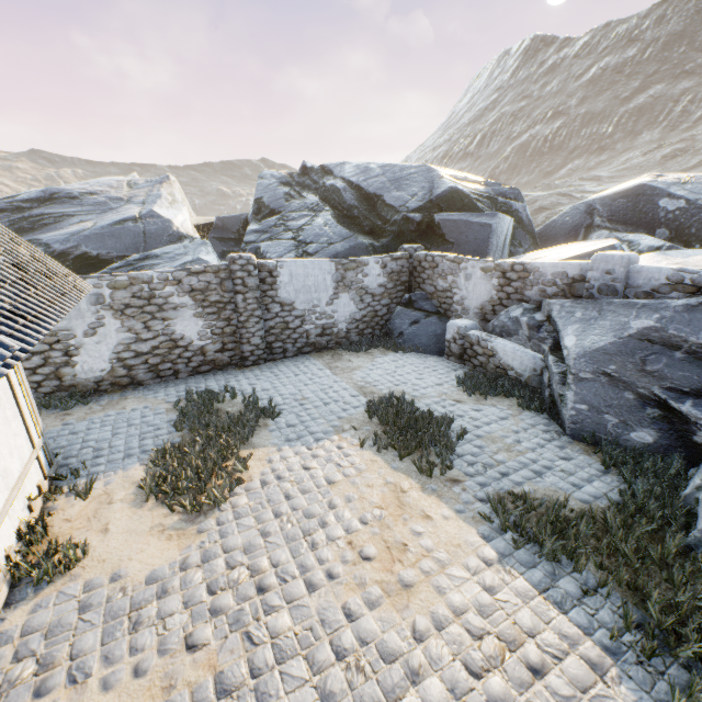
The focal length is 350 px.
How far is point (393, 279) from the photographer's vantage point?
1228 cm

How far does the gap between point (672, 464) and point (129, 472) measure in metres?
8.87

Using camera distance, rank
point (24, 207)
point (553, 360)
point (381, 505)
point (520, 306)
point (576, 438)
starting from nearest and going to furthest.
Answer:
1. point (381, 505)
2. point (576, 438)
3. point (553, 360)
4. point (520, 306)
5. point (24, 207)

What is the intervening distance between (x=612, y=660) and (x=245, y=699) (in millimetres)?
3378

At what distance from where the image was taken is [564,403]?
6762mm

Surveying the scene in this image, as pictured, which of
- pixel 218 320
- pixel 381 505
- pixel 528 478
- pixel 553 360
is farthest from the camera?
pixel 218 320

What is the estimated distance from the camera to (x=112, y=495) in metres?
5.50

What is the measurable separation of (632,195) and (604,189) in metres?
33.0

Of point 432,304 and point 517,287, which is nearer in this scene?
point 517,287

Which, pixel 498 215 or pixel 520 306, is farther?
pixel 498 215

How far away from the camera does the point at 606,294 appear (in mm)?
7523

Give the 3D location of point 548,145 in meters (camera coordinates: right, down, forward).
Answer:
(37.79, -39.26, 67.00)

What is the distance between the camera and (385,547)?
4.48 metres

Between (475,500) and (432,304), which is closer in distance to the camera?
(475,500)

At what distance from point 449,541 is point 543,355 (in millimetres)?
5437

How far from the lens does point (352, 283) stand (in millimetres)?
11578

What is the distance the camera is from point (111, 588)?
4.05m

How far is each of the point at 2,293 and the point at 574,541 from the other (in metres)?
6.85

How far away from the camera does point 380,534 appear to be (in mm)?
4680

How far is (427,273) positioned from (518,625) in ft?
32.8

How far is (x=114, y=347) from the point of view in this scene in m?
8.86

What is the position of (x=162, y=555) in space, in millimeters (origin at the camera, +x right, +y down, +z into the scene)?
(-2385, 2593, 4449)

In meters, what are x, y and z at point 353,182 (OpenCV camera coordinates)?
(0.13, -8.21, 17.12)
